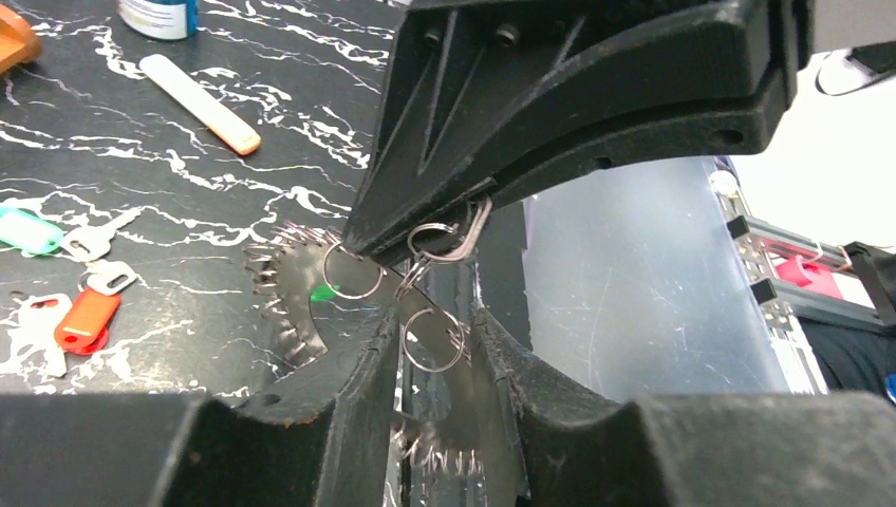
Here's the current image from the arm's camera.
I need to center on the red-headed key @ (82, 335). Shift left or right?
Left, no doubt.
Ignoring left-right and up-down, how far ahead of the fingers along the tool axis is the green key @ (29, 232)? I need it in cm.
11.9 cm along the approach axis.
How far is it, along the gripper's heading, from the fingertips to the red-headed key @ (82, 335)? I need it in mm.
58 mm.
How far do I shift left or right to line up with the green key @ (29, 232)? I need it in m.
Maybe 0.266 m left.
